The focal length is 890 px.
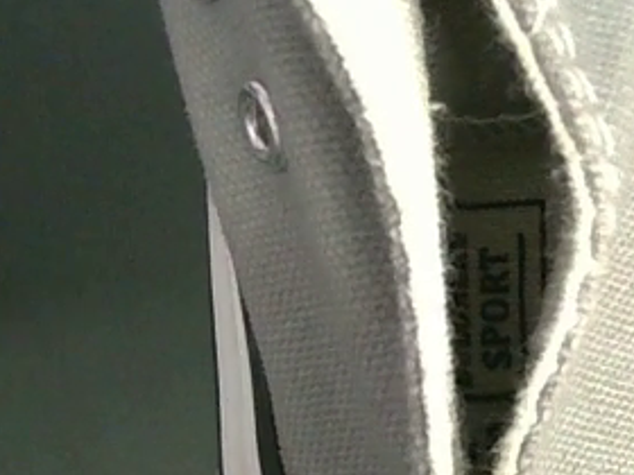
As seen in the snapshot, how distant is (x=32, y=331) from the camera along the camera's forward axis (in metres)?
0.284

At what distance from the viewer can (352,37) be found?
77mm

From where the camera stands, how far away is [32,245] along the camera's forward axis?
292 mm

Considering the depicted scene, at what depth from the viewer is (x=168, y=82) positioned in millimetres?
328

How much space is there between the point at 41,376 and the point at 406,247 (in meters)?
0.227

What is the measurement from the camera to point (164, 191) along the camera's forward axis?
0.314 metres

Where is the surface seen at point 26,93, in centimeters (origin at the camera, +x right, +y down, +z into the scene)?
(-9.1, -4.5, 30.8)

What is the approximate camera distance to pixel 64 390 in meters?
0.281

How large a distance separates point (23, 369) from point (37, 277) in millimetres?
29

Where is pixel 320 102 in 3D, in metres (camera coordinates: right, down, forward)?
(0.001, -0.011, 0.079)

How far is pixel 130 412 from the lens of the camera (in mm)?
286

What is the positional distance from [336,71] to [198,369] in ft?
0.759

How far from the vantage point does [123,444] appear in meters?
0.282

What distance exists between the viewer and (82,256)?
297mm

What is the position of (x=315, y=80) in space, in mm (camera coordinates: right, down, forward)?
(0, -13, 79)

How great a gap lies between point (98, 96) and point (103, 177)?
2.9 cm
